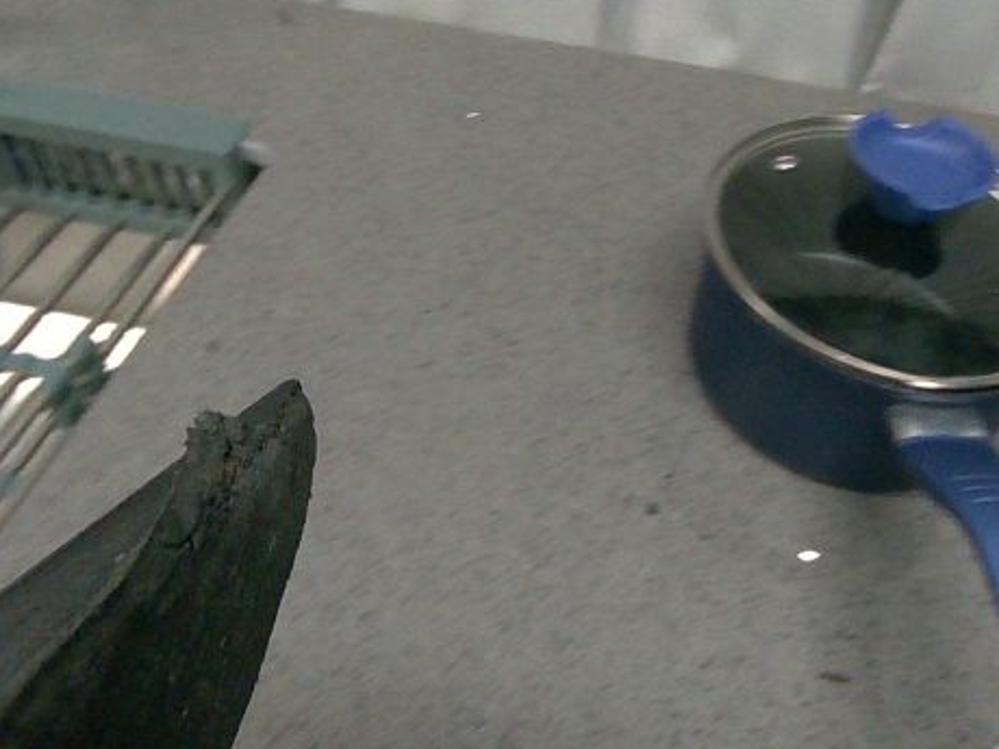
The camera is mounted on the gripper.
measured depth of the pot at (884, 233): 15.0 inches
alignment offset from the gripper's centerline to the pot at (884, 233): right by 4.8 inches and down by 4.5 inches
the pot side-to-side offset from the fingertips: right by 4.8 inches
